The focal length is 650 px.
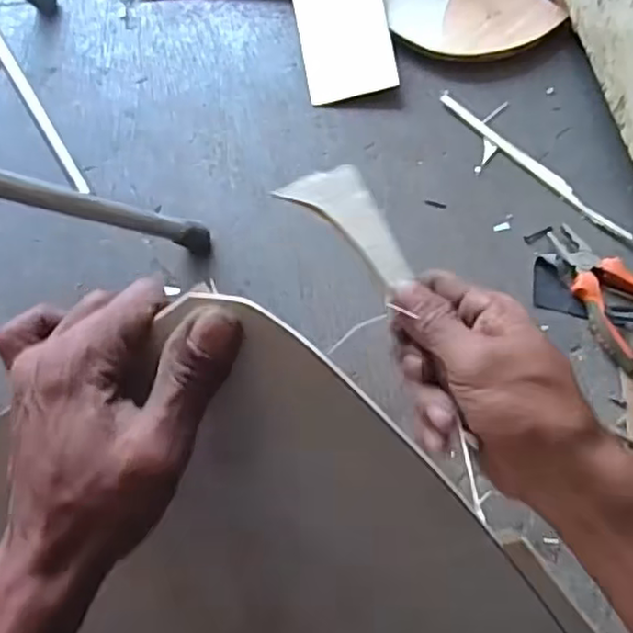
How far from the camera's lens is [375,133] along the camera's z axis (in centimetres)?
74.6

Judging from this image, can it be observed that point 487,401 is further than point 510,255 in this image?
No

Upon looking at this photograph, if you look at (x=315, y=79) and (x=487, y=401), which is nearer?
(x=487, y=401)

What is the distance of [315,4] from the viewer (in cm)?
78.0

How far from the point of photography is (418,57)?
761 millimetres

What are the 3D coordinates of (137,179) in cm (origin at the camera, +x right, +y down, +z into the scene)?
(-20.3, -15.8, 73.9)

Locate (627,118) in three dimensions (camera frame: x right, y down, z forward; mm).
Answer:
(319, -204, 661)

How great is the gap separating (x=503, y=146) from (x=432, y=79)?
0.12 metres

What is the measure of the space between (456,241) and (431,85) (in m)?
0.20

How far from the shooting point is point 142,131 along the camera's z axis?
29.89 inches

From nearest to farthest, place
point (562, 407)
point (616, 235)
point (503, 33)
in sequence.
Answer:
point (562, 407)
point (616, 235)
point (503, 33)

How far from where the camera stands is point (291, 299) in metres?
0.69

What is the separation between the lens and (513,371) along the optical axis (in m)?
0.30

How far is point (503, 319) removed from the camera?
32.9cm

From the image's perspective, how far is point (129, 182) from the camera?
2.417ft

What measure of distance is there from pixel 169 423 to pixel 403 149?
1.857ft

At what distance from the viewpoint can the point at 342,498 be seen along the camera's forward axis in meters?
0.31

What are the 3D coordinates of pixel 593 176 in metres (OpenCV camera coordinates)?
(0.306, -0.156, 0.717)

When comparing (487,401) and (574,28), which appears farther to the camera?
(574,28)

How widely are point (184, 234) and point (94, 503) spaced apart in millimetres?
449

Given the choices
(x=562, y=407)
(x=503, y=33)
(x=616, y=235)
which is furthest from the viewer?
(x=503, y=33)

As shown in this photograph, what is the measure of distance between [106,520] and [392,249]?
199mm

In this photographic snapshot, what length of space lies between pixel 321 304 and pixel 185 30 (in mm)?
406
